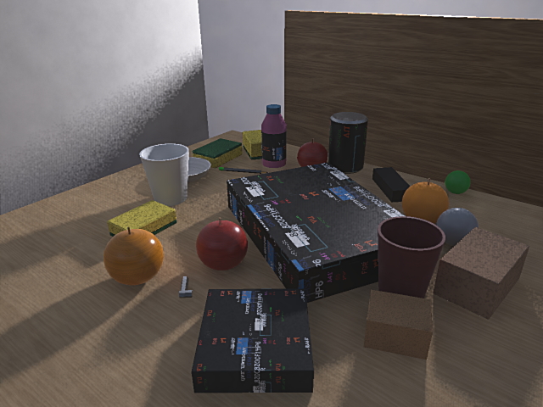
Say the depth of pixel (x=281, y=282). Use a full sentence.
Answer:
Looking through the camera, pixel (x=281, y=282) is about 560 mm away.
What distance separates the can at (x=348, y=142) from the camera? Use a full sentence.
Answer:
In camera coordinates, the can at (x=348, y=142) has a depth of 836 mm.
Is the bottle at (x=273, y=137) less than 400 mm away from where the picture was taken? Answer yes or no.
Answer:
No
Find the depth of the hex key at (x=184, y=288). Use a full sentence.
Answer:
The distance from the camera to the hex key at (x=184, y=288) is 539 mm.
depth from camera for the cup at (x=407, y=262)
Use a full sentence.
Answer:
Looking through the camera, the cup at (x=407, y=262) is about 463 mm away.
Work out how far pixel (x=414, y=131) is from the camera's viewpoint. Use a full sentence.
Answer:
Pixel (x=414, y=131) lies at roughly 1083 mm from the camera.
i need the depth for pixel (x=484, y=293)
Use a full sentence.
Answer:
Measured from the camera, pixel (x=484, y=293) is 487 mm away.
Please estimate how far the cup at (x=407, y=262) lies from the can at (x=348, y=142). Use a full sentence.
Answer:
Measured in 3D, the distance from the cup at (x=407, y=262) to the can at (x=348, y=142) is 416 mm.
